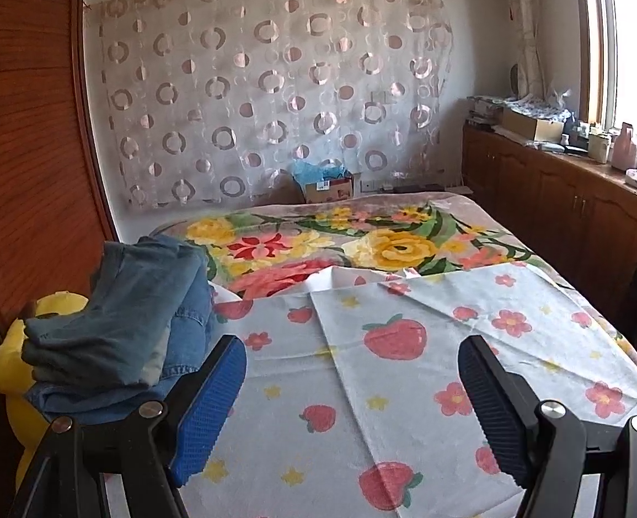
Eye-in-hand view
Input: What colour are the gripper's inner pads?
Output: Blue
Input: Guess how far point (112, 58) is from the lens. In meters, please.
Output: 1.498 metres
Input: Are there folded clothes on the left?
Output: Yes, a stack of them
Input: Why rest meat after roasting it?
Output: To keep its juices in
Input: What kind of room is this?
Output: A bedroom
